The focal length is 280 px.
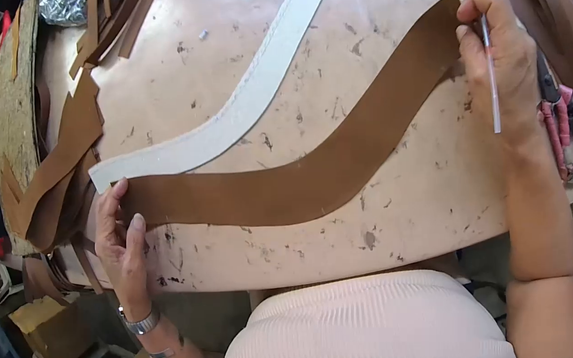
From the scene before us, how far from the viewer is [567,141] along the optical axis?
0.165 meters

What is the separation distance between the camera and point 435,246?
0.219m

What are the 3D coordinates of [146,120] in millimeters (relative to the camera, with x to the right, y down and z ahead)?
(-143, -53, 247)

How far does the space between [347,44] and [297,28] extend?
0.149ft

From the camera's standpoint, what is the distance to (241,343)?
0.230 meters

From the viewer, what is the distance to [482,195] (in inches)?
8.06

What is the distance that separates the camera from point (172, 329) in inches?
10.61

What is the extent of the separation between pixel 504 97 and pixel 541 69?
11.9 centimetres

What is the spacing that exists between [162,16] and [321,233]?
0.266m

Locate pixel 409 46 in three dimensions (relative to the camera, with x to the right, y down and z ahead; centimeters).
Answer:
(9.7, -10.7, 18.8)

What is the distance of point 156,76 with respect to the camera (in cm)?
24.0

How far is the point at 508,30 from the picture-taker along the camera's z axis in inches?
4.30

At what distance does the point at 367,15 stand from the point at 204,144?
18.1 centimetres

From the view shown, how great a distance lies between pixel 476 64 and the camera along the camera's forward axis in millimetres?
141

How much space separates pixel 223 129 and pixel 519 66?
23.2 cm

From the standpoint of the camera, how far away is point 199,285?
0.865ft

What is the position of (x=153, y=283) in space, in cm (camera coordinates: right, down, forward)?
(-15.6, 12.0, 27.4)
